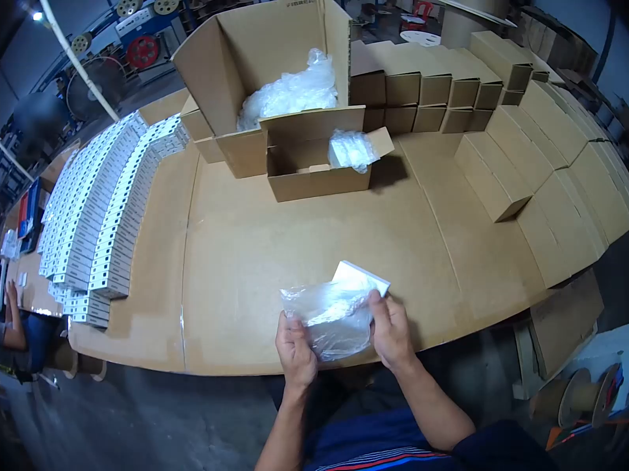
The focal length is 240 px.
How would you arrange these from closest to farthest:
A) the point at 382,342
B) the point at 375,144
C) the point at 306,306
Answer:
the point at 382,342, the point at 306,306, the point at 375,144

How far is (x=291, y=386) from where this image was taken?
0.308m

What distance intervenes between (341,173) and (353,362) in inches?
14.53

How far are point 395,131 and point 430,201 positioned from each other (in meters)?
0.232

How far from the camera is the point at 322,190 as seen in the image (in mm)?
511

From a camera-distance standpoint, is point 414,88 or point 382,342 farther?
point 414,88

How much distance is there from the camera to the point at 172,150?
0.688m

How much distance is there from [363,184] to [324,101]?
25.4 cm

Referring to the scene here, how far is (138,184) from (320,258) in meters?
0.593

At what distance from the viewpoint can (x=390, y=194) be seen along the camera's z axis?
546 mm

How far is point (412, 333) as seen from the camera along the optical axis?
1.329 ft

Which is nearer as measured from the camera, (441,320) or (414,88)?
(441,320)

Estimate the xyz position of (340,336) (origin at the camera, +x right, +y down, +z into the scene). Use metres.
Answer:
(0.037, 0.148, 0.332)

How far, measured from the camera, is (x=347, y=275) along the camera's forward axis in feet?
1.182

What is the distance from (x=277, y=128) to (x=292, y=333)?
1.304ft

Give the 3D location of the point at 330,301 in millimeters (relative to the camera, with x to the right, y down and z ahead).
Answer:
(22, 94, 335)

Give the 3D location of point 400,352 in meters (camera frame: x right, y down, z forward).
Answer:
(0.117, 0.159, 0.287)

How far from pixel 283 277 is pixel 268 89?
20.63 inches

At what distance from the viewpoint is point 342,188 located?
51.4cm

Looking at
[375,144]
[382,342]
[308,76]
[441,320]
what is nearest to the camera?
[382,342]

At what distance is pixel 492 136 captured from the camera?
1.572 feet

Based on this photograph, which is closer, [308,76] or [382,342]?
[382,342]

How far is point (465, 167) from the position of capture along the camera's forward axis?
1.805 ft
